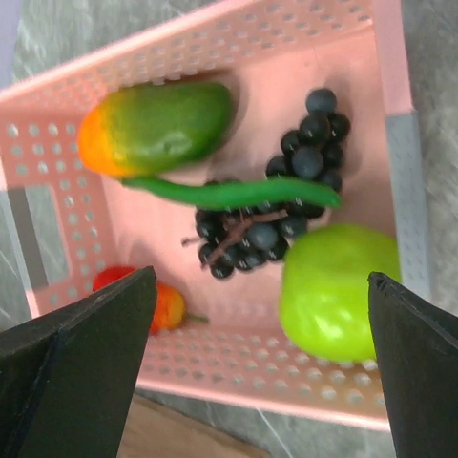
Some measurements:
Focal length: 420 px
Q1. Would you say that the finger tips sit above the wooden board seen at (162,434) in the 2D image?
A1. yes

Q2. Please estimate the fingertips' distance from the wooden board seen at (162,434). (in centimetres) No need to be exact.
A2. 32

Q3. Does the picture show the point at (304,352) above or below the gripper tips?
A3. below

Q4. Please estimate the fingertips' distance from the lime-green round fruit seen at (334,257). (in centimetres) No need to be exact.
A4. 7

